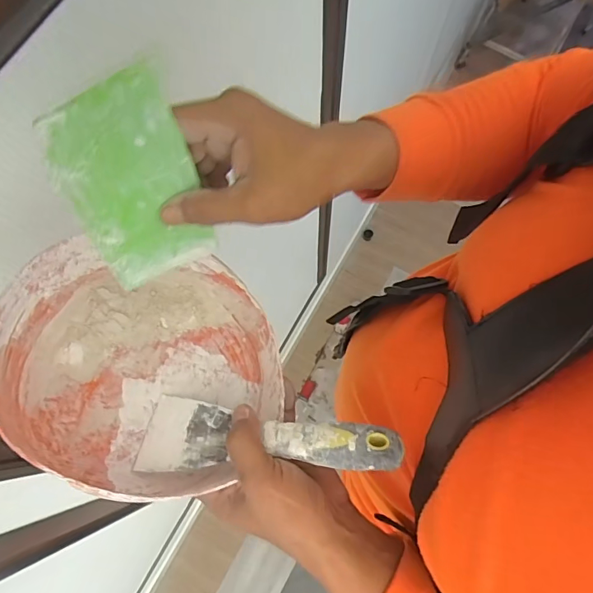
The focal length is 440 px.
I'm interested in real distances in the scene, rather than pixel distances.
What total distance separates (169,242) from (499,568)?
0.891 ft

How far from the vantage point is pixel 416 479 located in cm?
30.5

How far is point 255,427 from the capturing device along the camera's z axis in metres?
0.315

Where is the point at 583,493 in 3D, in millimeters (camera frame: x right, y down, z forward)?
(115, 79, 177)

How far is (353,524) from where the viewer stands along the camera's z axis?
1.036ft

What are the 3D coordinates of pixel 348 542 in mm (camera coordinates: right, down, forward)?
(35, 168, 300)

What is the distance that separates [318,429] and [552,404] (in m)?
0.155

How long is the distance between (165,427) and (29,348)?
4.80 inches

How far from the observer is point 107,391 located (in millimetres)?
350

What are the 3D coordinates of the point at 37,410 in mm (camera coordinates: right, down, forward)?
(-190, 84, 324)

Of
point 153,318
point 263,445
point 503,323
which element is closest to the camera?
point 503,323

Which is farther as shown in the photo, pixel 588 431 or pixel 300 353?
pixel 300 353

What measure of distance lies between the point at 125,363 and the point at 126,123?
20.4cm

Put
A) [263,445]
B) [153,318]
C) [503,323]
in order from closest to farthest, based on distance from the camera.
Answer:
[503,323]
[263,445]
[153,318]

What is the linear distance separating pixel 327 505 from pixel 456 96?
1.035 feet

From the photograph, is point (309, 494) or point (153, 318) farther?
point (153, 318)

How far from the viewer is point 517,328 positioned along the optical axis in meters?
0.229

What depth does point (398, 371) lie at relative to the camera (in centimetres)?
34.7

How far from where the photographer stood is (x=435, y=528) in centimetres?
25.2

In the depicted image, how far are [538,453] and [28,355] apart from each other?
34.9 centimetres

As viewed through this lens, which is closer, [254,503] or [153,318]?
[254,503]

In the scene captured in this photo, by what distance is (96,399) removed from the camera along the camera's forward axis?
0.343 m

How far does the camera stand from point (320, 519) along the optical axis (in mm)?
296
